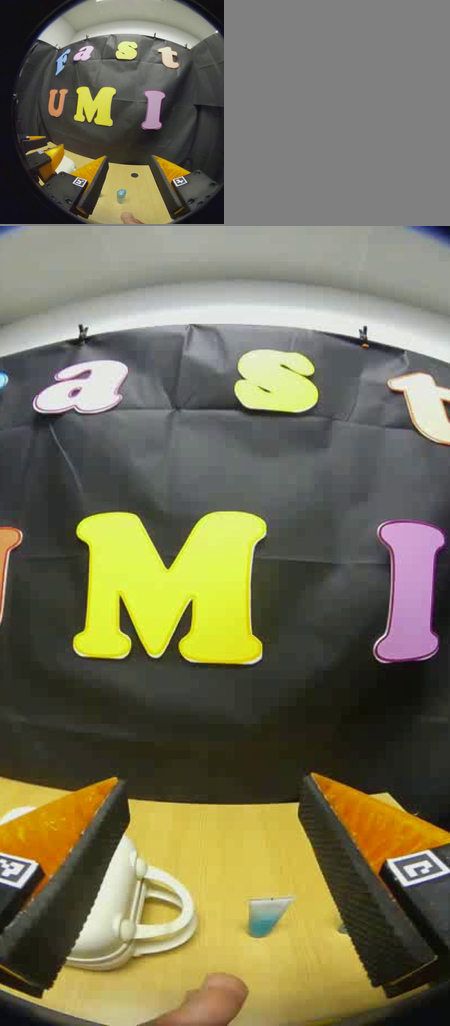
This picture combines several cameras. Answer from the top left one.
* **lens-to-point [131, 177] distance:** 578 millimeters
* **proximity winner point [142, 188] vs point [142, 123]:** Point [142, 188]
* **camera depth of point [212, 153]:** 434 millimeters
